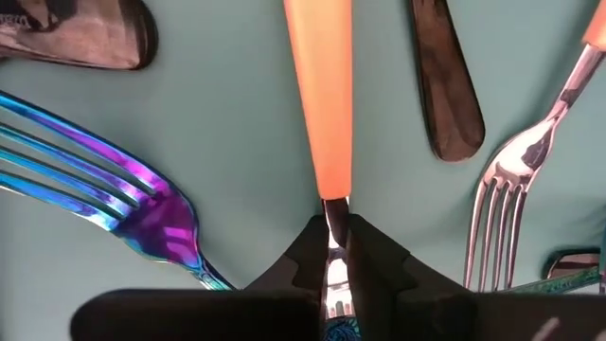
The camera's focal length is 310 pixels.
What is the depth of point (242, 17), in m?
0.08
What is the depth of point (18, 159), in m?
0.08
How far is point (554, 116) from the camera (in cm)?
10.3
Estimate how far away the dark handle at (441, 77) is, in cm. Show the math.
Real size: about 1.6 cm
Edge pixels: (418, 83), (468, 72)
Size in the image = sqrt((468 - 418)^2 + (83 - 72)^2) = 51 px
Distance from the camera = focal length * real size / size in the image = 310 * 1.6 / 51 = 9.7 cm
